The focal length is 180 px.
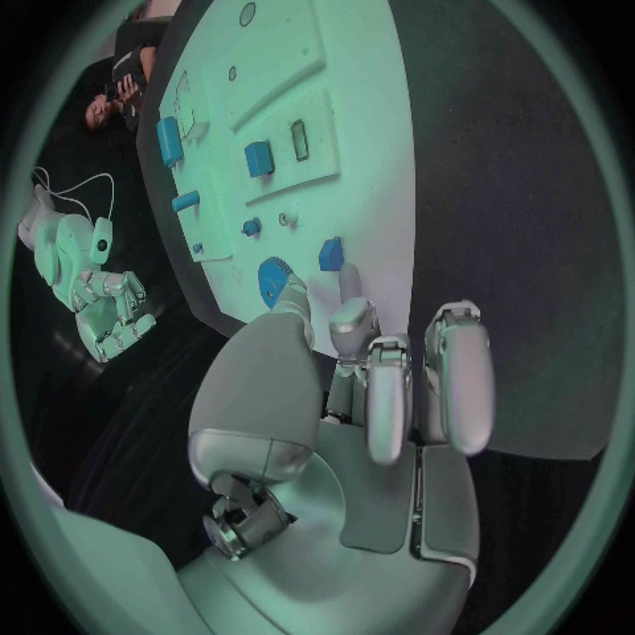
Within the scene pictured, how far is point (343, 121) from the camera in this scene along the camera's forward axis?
0.305 ft

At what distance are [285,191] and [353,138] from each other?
7.3 cm

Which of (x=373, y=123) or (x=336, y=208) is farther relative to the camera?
(x=336, y=208)

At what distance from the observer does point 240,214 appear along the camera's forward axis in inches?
7.42

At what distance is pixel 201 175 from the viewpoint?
18.1cm

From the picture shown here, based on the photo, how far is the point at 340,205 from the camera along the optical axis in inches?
5.01

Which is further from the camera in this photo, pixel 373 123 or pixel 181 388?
pixel 181 388

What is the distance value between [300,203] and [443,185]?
112mm

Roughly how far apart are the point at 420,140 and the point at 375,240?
0.213 feet

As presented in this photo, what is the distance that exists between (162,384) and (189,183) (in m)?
0.804

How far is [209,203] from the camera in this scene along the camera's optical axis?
196 mm

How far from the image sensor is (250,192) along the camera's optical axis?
0.158 metres

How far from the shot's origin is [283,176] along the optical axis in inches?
5.14

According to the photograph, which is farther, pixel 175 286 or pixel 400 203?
pixel 175 286

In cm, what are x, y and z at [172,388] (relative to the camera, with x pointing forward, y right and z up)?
(61.0, -65.2, -24.7)

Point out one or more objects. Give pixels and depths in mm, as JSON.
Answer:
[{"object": "gear", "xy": [274, 279], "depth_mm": 188}]

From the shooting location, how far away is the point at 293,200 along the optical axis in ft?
0.478

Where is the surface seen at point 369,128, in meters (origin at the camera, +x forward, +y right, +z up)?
(0.089, 0.032, 0.098)
